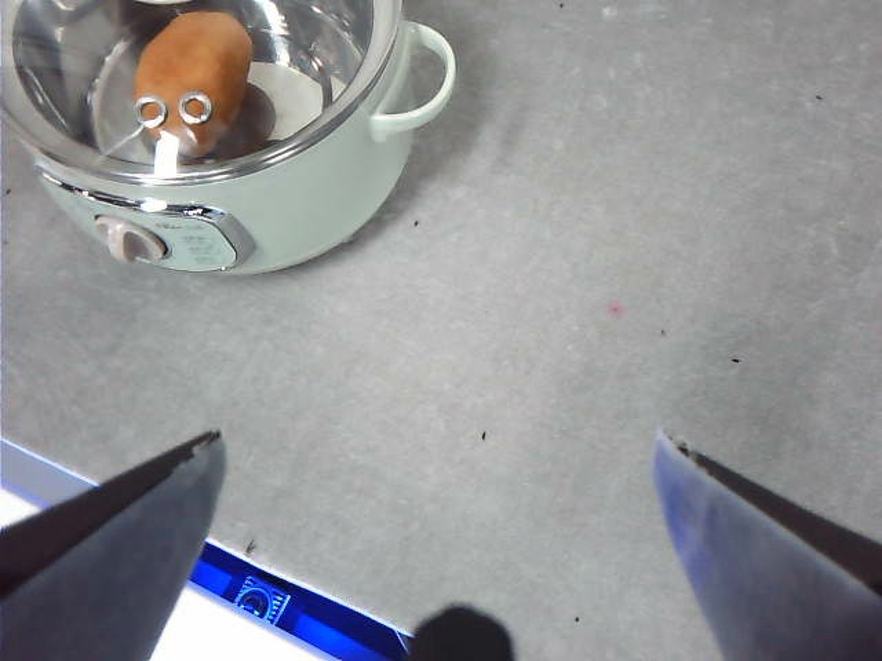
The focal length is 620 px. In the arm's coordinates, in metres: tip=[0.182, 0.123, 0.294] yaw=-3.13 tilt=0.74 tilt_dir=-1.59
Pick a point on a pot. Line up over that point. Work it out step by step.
Pot: pixel (298, 171)
Going straight down, the gripper lands at: (429, 527)
Error right in the picture ≈ -0.079 m
Error up in the picture ≈ 0.178 m
Picture right, in the arm's axes = (cos(yaw), sin(yaw)) = (cos(-3.13), sin(-3.13)) = (-1.000, -0.012)
Picture up, in the arm's axes = (-sin(yaw), cos(yaw)) = (0.012, -1.000)
Move = error right × picture right + error up × picture up = -0.079 × (-1.000, -0.012) + 0.178 × (0.012, -1.000) = (0.081, -0.177) m
Target = tip + move = (0.182, 0.123) + (0.081, -0.177) = (0.263, -0.054) m
Length of the move = √(0.081² + (-0.177)²) = 0.195 m
Already lined up (within 0.02 m)? 0.195 ≥ 0.02, so no
